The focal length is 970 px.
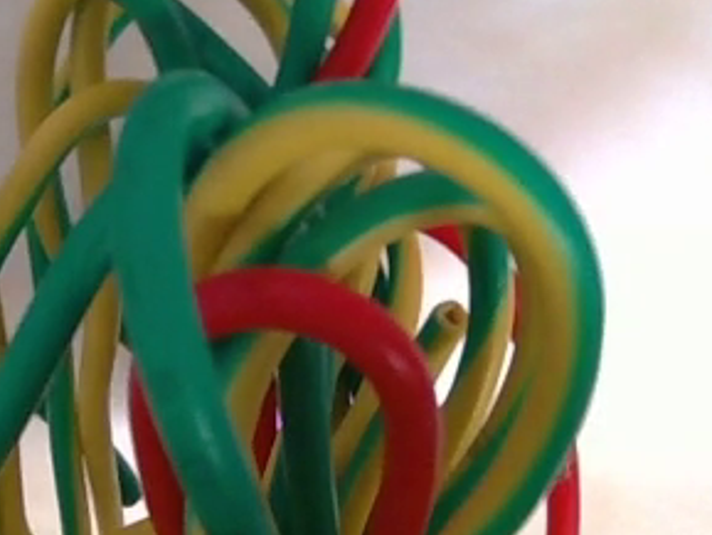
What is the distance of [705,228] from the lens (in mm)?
133

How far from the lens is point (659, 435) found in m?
0.142

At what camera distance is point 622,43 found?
0.124 metres

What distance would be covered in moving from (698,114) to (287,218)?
0.275 ft

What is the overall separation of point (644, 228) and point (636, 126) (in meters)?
0.014

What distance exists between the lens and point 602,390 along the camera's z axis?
0.139 m

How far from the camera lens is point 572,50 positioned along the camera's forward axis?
0.405ft

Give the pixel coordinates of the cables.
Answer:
(181, 240)

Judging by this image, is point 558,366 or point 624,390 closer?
point 558,366

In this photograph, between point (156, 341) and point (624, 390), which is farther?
point (624, 390)

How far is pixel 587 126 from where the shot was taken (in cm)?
12.7

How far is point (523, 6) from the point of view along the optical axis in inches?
4.76

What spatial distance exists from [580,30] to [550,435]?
7.4cm

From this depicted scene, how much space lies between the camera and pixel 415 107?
0.059 meters

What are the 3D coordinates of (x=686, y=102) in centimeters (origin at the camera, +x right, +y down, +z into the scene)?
(4.2, -2.1, 12.7)

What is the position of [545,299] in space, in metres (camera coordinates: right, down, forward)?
(0.012, 0.002, 0.061)

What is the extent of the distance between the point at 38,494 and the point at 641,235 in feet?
0.294
